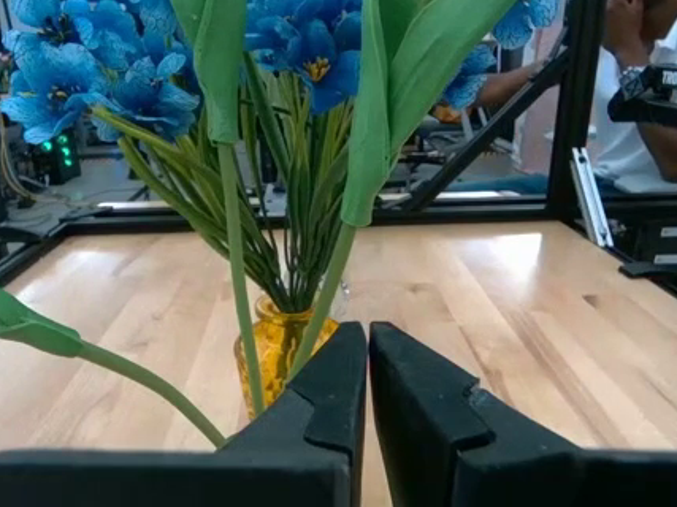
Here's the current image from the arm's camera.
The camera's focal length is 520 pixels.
Question: camera to the spot at (145, 355) distance pls
Answer: 439 millimeters

Question: Let me know the depth of the spot at (666, 282).
Answer: 565 millimeters

Question: is the camera less than 700 millimeters away from the spot at (573, 349)
Answer: yes

Question: Who is nearer to the camera, the spot at (314, 70) or the spot at (600, 274)?
Answer: the spot at (314, 70)

